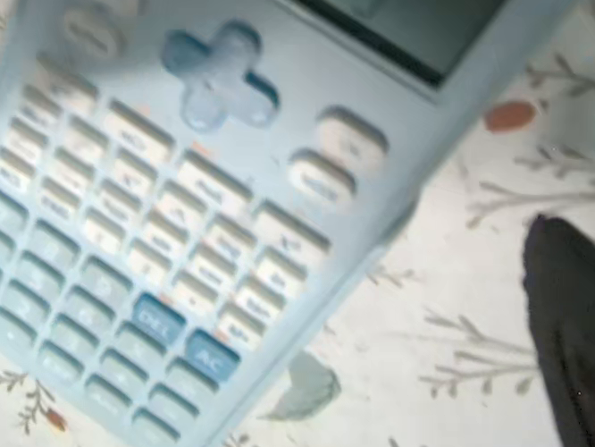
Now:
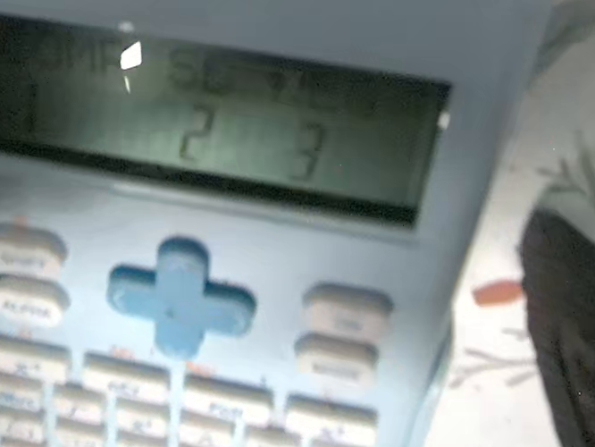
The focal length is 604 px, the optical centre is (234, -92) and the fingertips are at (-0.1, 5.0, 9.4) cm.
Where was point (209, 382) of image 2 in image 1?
[203, 163]
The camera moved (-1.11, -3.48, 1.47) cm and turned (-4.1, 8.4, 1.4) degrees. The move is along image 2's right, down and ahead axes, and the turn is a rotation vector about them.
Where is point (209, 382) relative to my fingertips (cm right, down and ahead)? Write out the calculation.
In image 1: (203, 163)
Lens distortion: small
Corrected for the turn = (203, 163) rotated by (4.1, -8.4, -1.4) degrees = (121, 119)
Disparity in y = 119 − 382 = -263 px
Pixels from centre = 119 − (-92) = 211 px
Depth = (focal length × move down − pixels from centre × move ahead) ÷ disparity = (604 × (-3.48) − 211 × 1.47) ÷ (-263) = (-2101.92 − 310.17) ÷ (-263) = -2412.09 ÷ (-263) = 9.2 cm
Right of the camera ≈ -0.4 cm
Down from the camera ≈ 6.8 cm
From the fingertips = (right, down, depth) − fingertips = (-0.4, 6.8, 9.2) − (-0.1, 5.0, 9.4) = (-0.3, 1.8, -0.2) cm
Is that point where the fingertips would close? maybe
